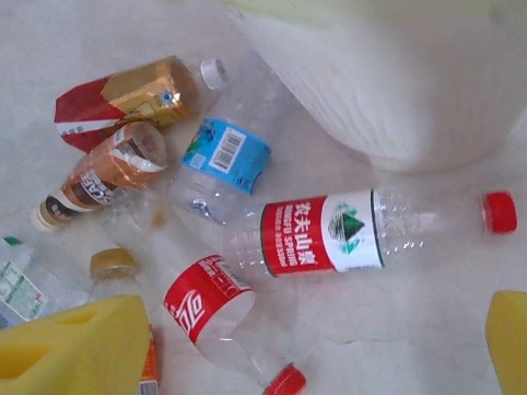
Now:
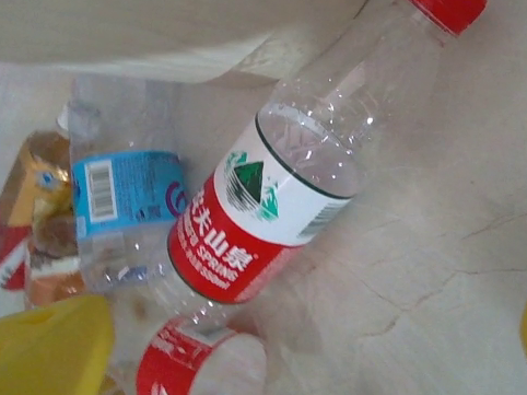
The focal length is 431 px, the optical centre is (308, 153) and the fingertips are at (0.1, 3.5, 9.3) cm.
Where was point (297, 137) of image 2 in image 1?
[384, 222]
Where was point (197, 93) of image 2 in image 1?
[307, 125]
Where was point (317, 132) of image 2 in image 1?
[398, 229]
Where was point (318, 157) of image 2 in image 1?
[388, 239]
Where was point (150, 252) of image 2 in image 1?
[223, 203]
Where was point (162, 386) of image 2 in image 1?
[198, 295]
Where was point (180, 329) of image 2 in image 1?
[220, 265]
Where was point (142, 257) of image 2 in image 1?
[214, 202]
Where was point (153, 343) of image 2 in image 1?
[199, 262]
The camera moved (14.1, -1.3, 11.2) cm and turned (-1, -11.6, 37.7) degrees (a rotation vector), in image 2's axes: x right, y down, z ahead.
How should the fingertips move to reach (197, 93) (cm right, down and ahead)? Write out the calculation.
Same point in image 1: (307, 125)
Lens distortion: small
With the camera's turn undone = (307, 125) rotated by (1, 11.6, -37.7) degrees = (369, 96)
Shift in x = 369 - 197 = 172 px
Pixels from centre = 369 - 308 = 61 px
Depth = (focal length * move right - pixels from centre * move ahead) / shift = (431 * 14.1 - 61 * 11.2) / 172 = (6077.1 - 683.2) / 172 = 5393.9 / 172 = 31.4 cm
Right of the camera = (x - centre x) * depth / focal length = (197 - 308) * 31.4 / 431 = -8.1 cm
Down from the camera = (y - centre y) * depth / focal length = (93 - 153) * 31.4 / 431 = -4.4 cm
From the fingertips = (right, down, depth) - fingertips = (-8.1, -4.4, 31.4) - (0.1, 3.5, 9.3) = (-8.2, -7.9, 22.1) cm
Between the fingers? no
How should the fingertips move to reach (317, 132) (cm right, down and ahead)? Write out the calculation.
Same point in image 1: (398, 229)
Lens distortion: small
With the camera's turn undone = (398, 229) rotated by (1, 11.6, -37.7) degrees = (516, 122)
Shift in x = 516 - 317 = 199 px
Pixels from centre = 516 - 308 = 208 px
Depth = (focal length * move right - pixels from centre * move ahead) / shift = (431 * 14.1 - 208 * 11.2) / 199 = (6077.1 - 2329.6) / 199 = 3747.5 / 199 = 18.8 cm
Right of the camera = (x - centre x) * depth / focal length = (317 - 308) * 18.8 / 431 = 0.4 cm
Down from the camera = (y - centre y) * depth / focal length = (132 - 153) * 18.8 / 431 = -0.9 cm
From the fingertips = (right, down, depth) - fingertips = (0.4, -0.9, 18.8) - (0.1, 3.5, 9.3) = (0.3, -4.4, 9.5) cm
Between the fingers? no
